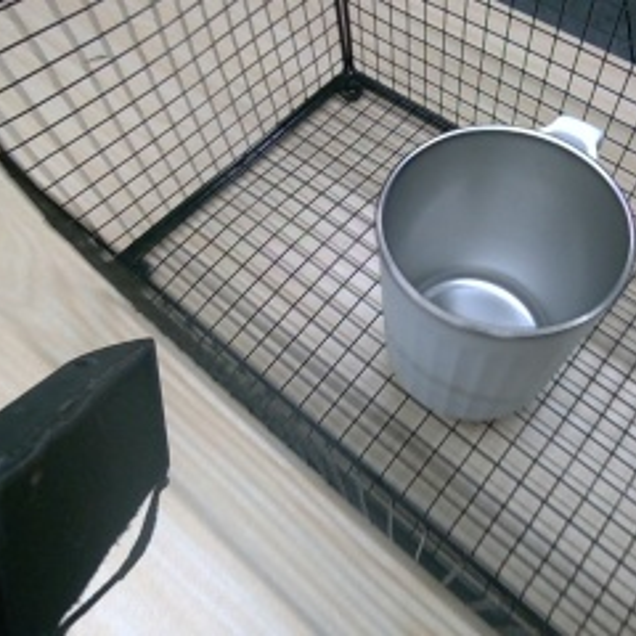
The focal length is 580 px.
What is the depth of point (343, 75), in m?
0.379
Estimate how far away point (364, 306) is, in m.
0.307
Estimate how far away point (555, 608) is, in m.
0.236
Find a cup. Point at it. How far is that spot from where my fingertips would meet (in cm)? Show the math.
Where the fingertips would meet: at (436, 351), depth ≈ 11.2 cm
Cup: at (507, 237), depth ≈ 27.5 cm
Ahead = object depth - fingertip depth = 27.5 - 11.2 = 16.3 cm
Right of the fingertips ≈ 4.7 cm
Down from the fingertips ≈ -4.5 cm
Total distance = √(ahead² + right² + down²) = √(16.3² + 4.7² + (-4.5)²) = 17.6 cm
